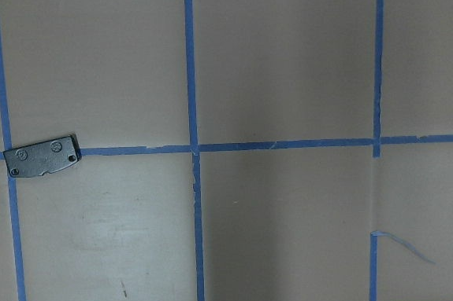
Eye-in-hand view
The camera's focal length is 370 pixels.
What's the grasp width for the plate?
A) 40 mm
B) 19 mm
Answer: A)
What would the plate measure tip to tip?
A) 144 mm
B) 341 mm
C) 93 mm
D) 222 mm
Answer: C)
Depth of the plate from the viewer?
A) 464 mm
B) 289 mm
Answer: A)
